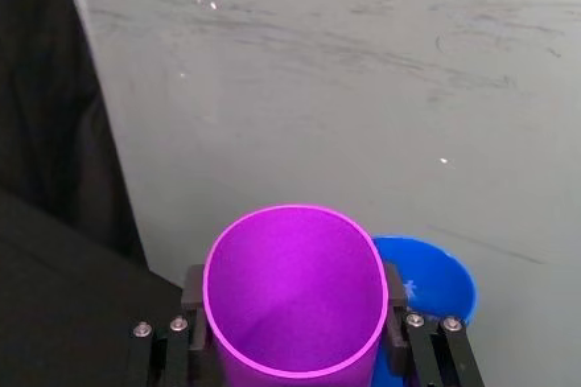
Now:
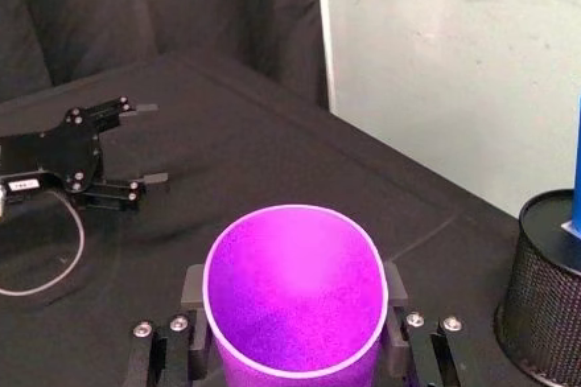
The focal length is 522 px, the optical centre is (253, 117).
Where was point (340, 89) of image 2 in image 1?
[131, 179]
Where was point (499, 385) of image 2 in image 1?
out of view
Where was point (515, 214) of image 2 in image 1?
hidden
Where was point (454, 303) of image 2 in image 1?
out of view
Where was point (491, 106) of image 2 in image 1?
[281, 188]
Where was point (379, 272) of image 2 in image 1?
on the gripper
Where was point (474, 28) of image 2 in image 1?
[250, 110]
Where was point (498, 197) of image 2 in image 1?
hidden
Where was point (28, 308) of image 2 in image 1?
out of view
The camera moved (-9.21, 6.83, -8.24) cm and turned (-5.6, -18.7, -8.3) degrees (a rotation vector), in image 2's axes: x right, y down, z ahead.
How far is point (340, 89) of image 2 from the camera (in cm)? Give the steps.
Match in image 1: (131, 179)
Lens distortion: small
Corrected for the turn = (131, 179) rotated by (5.6, 18.7, 8.3) degrees = (300, 121)
Parallax in x = 300 - 340 = -40 px
Pixels from centre = 300 - 253 = 47 px
Depth = (focal length * move right - pixels from centre * move ahead) / parallax = (522 * (-9.21) - 47 * (-8.24)) / (-40) = (-4807.62 - (-387.28)) / (-40) = -4420.34 / (-40) = 110.5 cm
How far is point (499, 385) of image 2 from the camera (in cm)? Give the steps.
Match in image 1: out of view, so can't triangulate
Depth by eye ≈ 33.2 cm
